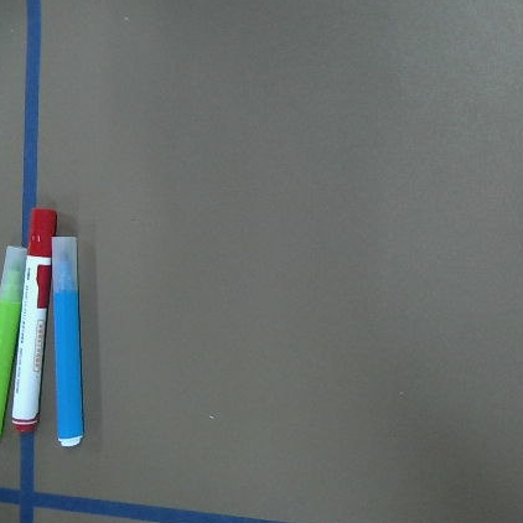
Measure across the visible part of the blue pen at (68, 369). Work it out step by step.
True span: about 13.3 cm
Edges: (63, 237), (71, 446)
Span in the image = sqrt((71 - 63)^2 + (446 - 237)^2) = 209 px
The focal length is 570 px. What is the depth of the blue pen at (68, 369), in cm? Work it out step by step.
Depth = focal length * true span / span in the image = 570 * 13.3 / 209 = 36.3 cm
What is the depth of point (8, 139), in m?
0.382
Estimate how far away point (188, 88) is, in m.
0.356
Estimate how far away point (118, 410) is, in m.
0.367
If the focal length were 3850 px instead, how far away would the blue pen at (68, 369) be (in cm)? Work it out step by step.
Depth = focal length * true span / span in the image = 3850 * 13.3 / 209 = 245.0 cm
